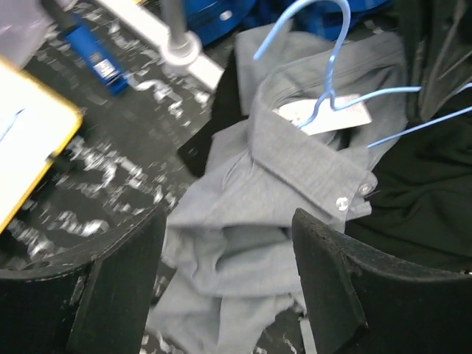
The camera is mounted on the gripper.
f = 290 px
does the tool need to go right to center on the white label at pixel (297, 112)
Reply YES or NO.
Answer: YES
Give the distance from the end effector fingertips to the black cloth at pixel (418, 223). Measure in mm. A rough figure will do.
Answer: 327
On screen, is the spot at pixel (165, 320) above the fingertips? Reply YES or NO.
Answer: NO
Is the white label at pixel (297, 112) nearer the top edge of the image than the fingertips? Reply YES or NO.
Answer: YES
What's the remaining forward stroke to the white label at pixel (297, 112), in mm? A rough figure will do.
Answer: 191
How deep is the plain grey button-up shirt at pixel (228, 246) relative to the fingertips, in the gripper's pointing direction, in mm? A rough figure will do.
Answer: 58
